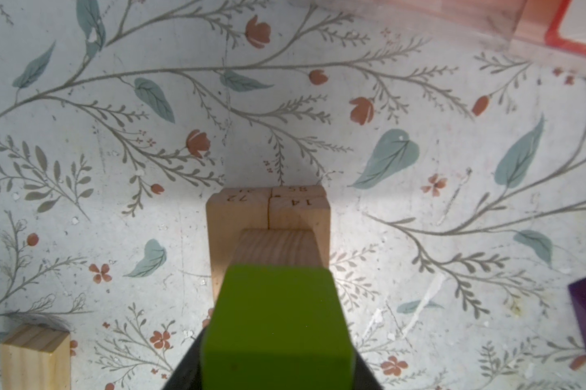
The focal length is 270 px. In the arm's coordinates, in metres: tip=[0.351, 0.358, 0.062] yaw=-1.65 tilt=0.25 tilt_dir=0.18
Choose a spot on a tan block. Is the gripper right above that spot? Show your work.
Tan block: pixel (36, 348)
Where the gripper would land: (276, 263)
Offset right in the image ≈ -0.130 m
Offset up in the image ≈ -0.043 m
Image right, in the arm's axes = (cos(yaw), sin(yaw)) = (cos(-1.65), sin(-1.65)) = (-0.079, -0.997)
Image up, in the arm's axes = (-sin(yaw), cos(yaw)) = (0.997, -0.079)
Move = offset right × image right + offset up × image up = -0.130 × (-0.079, -0.997) + (-0.043) × (0.997, -0.079) = (-0.033, 0.133) m
Target = tip + move = (0.351, 0.358) + (-0.033, 0.133) = (0.318, 0.491) m
Length of the move = √((-0.033)² + 0.133²) = 0.137 m
Lined up (within 0.02 m)? 0.137 ≥ 0.02, so no
